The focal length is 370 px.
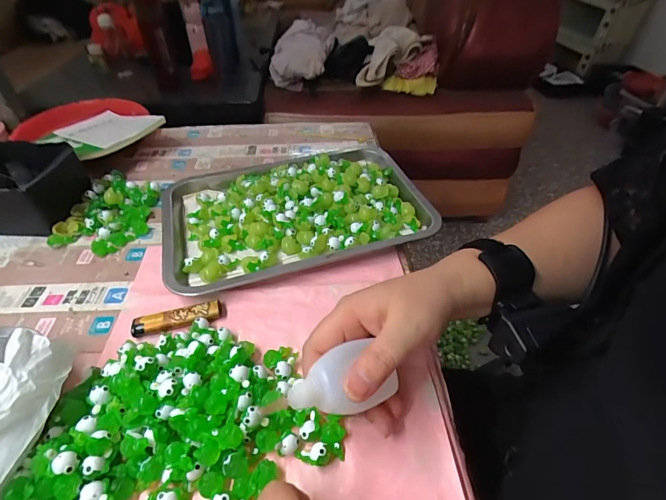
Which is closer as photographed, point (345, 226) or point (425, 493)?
point (425, 493)

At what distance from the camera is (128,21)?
133.2 centimetres

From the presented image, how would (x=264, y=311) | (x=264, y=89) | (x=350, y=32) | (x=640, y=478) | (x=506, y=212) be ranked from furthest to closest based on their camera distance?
(x=506, y=212)
(x=350, y=32)
(x=264, y=89)
(x=264, y=311)
(x=640, y=478)

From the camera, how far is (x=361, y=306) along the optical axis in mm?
263

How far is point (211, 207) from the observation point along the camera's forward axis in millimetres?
465

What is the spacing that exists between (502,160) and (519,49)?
326 millimetres

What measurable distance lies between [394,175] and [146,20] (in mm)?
946

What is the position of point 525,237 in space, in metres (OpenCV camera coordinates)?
(0.170, -0.011, 0.326)

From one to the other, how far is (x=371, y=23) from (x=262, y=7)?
50.3 cm

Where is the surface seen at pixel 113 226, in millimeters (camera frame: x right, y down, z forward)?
(-263, -28, 444)

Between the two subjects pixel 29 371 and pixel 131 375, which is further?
pixel 131 375

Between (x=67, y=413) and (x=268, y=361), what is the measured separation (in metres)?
0.15

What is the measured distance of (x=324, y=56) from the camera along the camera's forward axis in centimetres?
100.4

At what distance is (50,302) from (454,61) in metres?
1.06

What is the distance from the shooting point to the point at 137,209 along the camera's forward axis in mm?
472

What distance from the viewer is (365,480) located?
260 mm

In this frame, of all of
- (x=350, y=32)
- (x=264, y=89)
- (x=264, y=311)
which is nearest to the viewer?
(x=264, y=311)

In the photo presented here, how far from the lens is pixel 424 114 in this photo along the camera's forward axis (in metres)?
1.10

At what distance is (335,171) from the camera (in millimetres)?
482

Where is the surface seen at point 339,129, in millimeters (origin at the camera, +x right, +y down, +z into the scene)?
(11, -203, 622)

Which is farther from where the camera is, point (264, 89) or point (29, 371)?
point (264, 89)

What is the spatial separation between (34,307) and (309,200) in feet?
1.01

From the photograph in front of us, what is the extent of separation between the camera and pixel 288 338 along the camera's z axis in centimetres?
34.4
